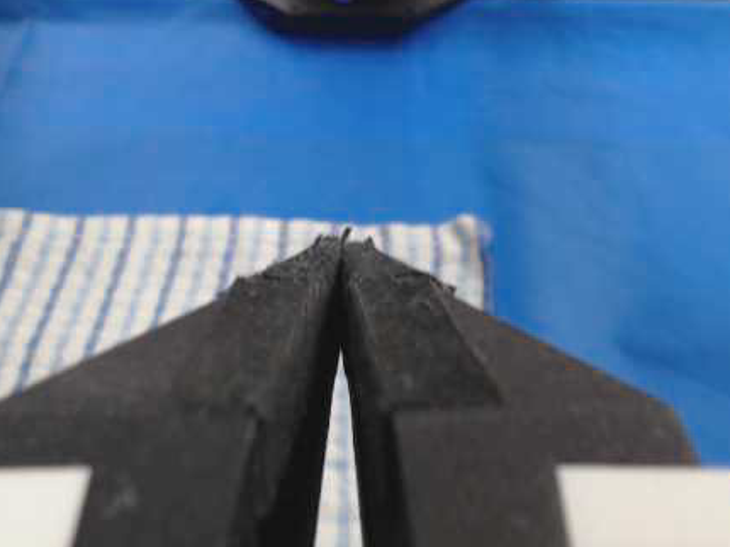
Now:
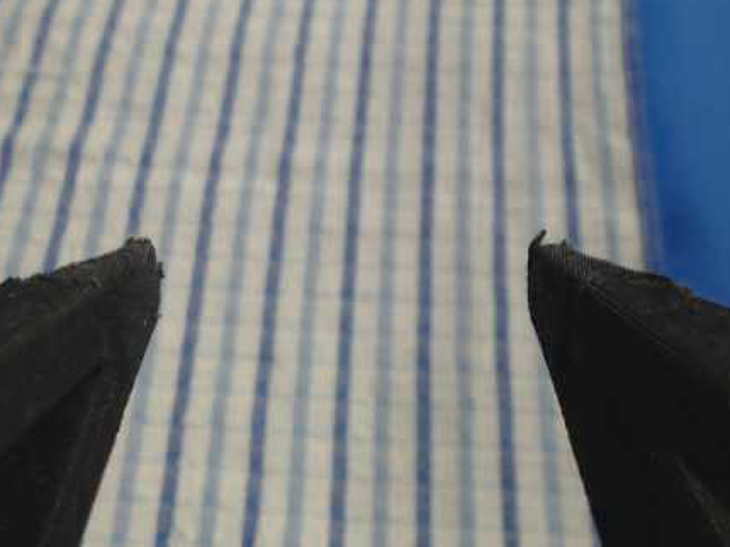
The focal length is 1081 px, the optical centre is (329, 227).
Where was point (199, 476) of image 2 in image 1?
out of view
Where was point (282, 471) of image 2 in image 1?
out of view
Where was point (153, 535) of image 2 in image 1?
out of view
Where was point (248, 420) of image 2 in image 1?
out of view
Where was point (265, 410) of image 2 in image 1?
out of view
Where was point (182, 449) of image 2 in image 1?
out of view
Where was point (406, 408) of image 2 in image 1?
out of view
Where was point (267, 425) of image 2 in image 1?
out of view
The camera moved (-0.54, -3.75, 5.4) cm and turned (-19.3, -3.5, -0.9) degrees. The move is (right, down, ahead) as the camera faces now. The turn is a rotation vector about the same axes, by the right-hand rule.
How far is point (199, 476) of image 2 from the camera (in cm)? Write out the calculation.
Match in image 1: out of view, so can't triangulate
Estimated depth ~ 32.4 cm
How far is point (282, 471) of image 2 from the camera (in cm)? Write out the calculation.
Match in image 1: out of view, so can't triangulate
Estimated depth ~ 32.5 cm
